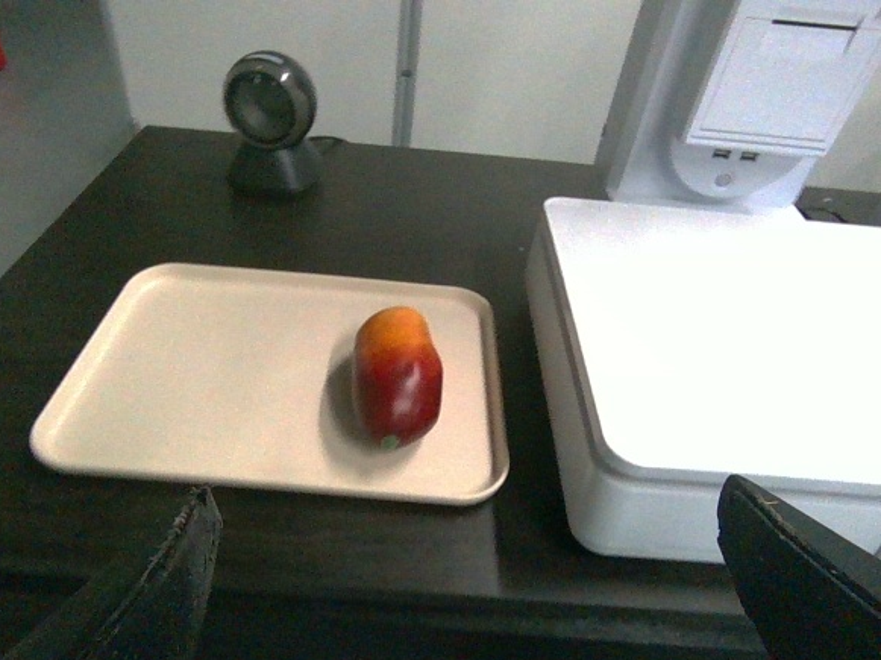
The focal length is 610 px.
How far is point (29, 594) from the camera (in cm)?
33.6
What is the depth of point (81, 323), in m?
0.474
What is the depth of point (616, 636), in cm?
34.6
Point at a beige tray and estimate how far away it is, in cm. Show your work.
Position in the image: (184, 380)
Opposite edges: (73, 363), (500, 400)
Size in the image = √((500 - 73)² + (400 - 363)²) = 429 px
True size ≈ 29.8 cm
Distance from the camera = focal length · true size / size in the image = 610 · 29.8 / 429 = 42.4 cm
